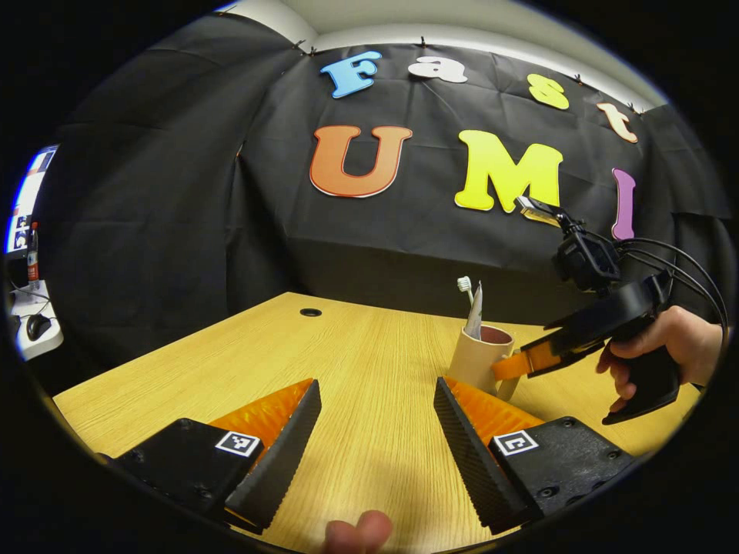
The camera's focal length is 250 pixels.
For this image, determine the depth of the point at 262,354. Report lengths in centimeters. Its depth is about 35.3 centimeters.
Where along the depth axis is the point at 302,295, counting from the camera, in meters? Somewhere near 0.723 meters.
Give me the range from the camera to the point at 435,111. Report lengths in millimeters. Looks like 612 millimeters.
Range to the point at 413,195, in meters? Around 0.645 meters.
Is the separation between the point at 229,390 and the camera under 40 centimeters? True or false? True.
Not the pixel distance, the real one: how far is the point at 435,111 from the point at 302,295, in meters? Somewhere around 0.794 meters.
